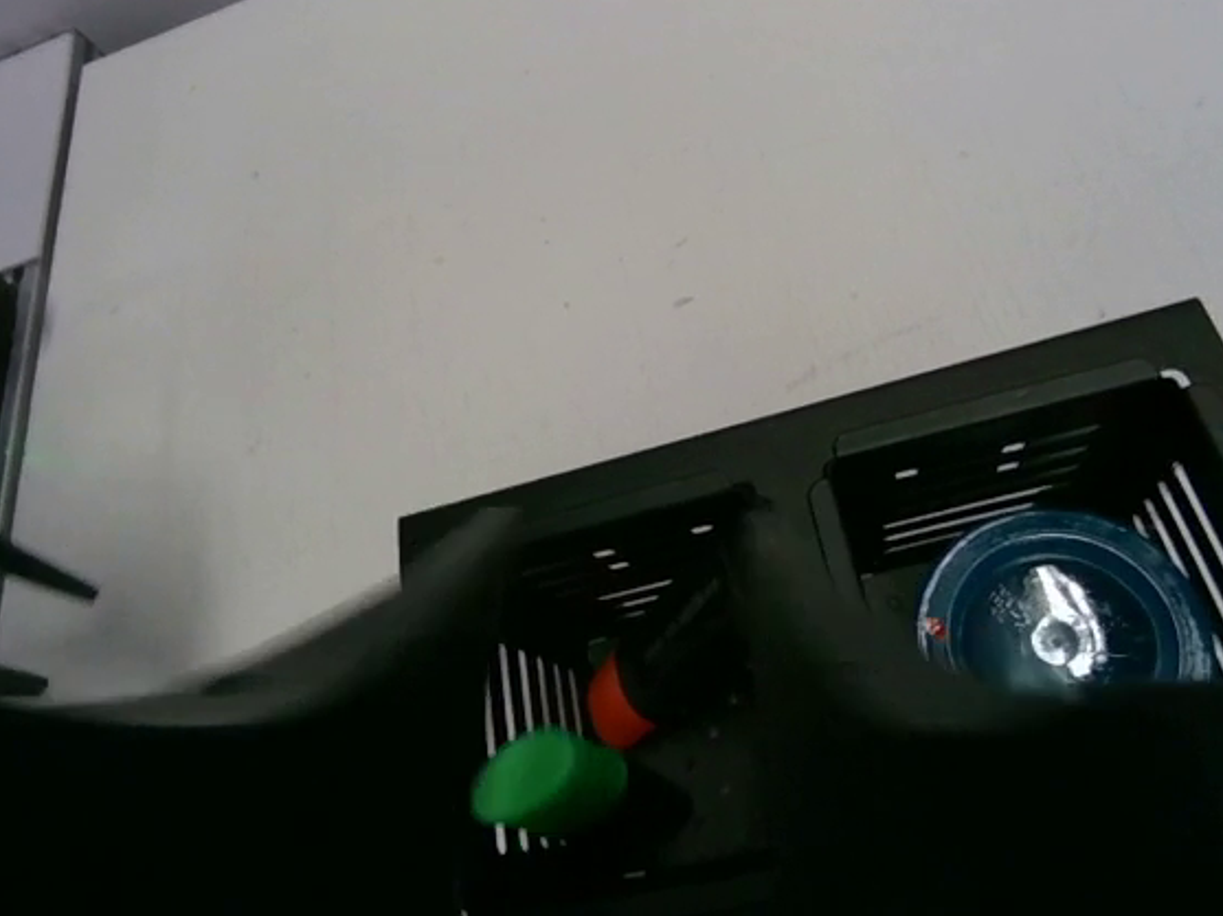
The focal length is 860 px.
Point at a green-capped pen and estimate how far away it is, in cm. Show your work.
Pixel: (543, 780)
Edges: (550, 728), (550, 835)
Apparent size = 835 - 728 = 107 px
Physical size ≈ 2.2 cm
Distance from the camera = focal length * physical size / apparent size = 860 * 2.2 / 107 = 17.7 cm
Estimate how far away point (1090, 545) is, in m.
0.20
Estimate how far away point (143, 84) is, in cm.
53.5
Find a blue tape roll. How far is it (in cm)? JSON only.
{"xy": [1052, 600], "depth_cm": 19.2}
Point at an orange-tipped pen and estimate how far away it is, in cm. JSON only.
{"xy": [618, 695], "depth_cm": 25.4}
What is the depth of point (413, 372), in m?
0.39
